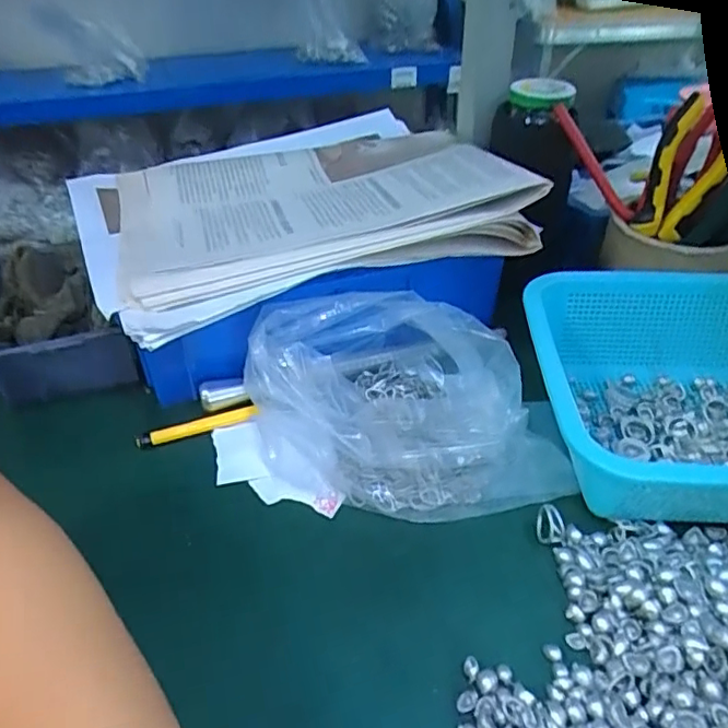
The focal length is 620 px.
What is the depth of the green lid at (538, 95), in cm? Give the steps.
Edges: (508, 93), (576, 93)
Real size ~ 5.0 cm
Size in the image = 576 - 508 = 68 px
Depth = focal length * real size / size in the image = 620 * 5.0 / 68 = 45.6 cm
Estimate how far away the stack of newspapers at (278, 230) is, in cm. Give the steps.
Edges: (91, 288), (551, 181)
Real size ~ 35.8 cm
Size in the image = sqrt((551 - 91)**2 + (288 - 181)**2) = 472 px
Depth = focal length * real size / size in the image = 620 * 35.8 / 472 = 47.0 cm
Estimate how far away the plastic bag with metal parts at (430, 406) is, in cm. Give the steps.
Edges: (262, 448), (563, 450)
Real size ~ 18.7 cm
Size in the image = sqrt((563 - 262)**2 + (450 - 448)**2) = 301 px
Depth = focal length * real size / size in the image = 620 * 18.7 / 301 = 38.5 cm
